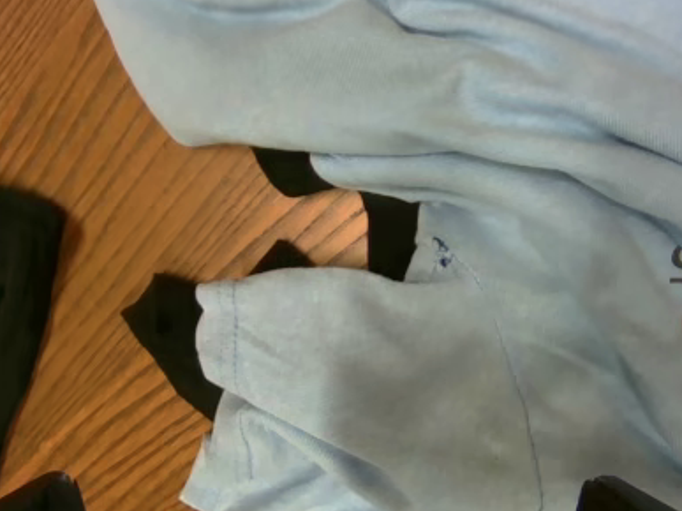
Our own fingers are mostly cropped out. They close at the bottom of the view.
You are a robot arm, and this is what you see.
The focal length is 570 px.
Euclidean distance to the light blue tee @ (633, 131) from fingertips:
5.5 inches.
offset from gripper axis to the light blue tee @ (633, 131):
Right: 3.5 inches, then up: 1.8 inches.
